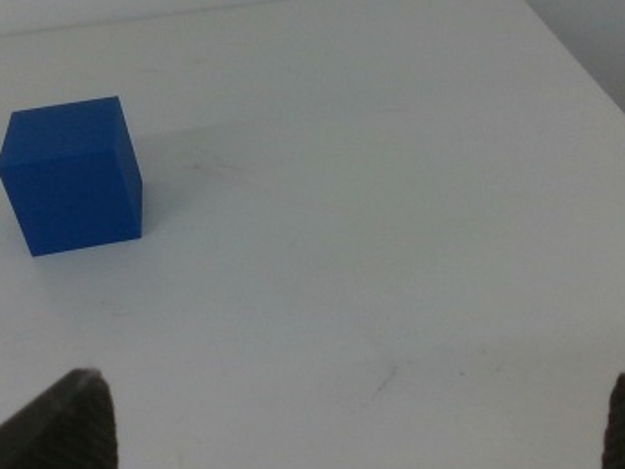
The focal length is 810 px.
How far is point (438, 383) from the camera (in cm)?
30.0
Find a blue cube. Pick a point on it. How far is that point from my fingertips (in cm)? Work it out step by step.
Where the fingertips would meet: at (357, 431), depth ≈ 11.9 cm
Blue cube: at (71, 174), depth ≈ 36.1 cm
Forward = object depth − fingertip depth = 36.1 − 11.9 = 24.2 cm
Right of the fingertips ≈ -11.2 cm
Down from the fingertips ≈ -4.9 cm
Total distance = √(forward² + right² + down²) = √(24.2² + (-11.2)² + (-4.9)²) = 27.1 cm
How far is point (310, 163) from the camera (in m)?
0.432
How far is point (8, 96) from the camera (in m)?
0.532
